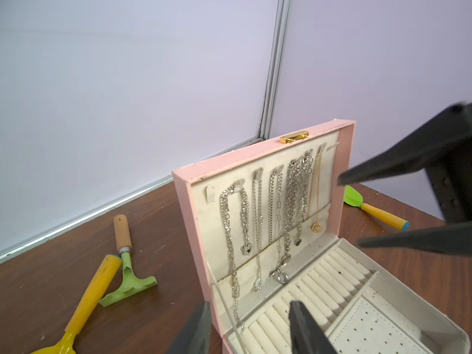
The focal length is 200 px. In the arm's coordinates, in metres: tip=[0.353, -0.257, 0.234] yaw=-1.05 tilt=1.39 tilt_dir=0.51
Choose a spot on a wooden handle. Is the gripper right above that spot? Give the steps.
Wooden handle: at (120, 220)
Spot straight below the gripper: below the picture
Gap right in the picture: about -0.239 m
Gap up in the picture: about 0.232 m
Picture right, in the arm's axes = (cos(yaw), sin(yaw)) = (cos(-1.05), sin(-1.05)) = (0.498, -0.867)
Picture up, in the arm's axes = (-sin(yaw), cos(yaw)) = (0.867, 0.498)
Move = gap right * picture right + gap up * picture up = -0.239 * (0.498, -0.867) + 0.232 * (0.867, 0.498) = (0.082, 0.323) m
Target = tip + move = (0.353, -0.257) + (0.082, 0.323) = (0.435, 0.066) m
Length of the move = sqrt(0.082^2 + 0.323^2) = 0.333 m
Lined up (within 0.02 m)? 0.333 >= 0.02, so no
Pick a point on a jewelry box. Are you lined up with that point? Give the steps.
Jewelry box: at (265, 187)
Spot straight below the gripper: below the picture
Gap right in the picture: about 0.024 m
Gap up in the picture: about 0.138 m
Picture right, in the arm's axes = (cos(yaw), sin(yaw)) = (cos(-1.05), sin(-1.05)) = (0.498, -0.867)
Picture up, in the arm's axes = (-sin(yaw), cos(yaw)) = (0.867, 0.498)
Move = gap right * picture right + gap up * picture up = 0.024 * (0.498, -0.867) + 0.138 * (0.867, 0.498) = (0.132, 0.048) m
Target = tip + move = (0.353, -0.257) + (0.132, 0.048) = (0.485, -0.209) m
Length of the move = sqrt(0.132^2 + 0.048^2) = 0.140 m
Lined up (within 0.02 m)? 0.140 >= 0.02, so no
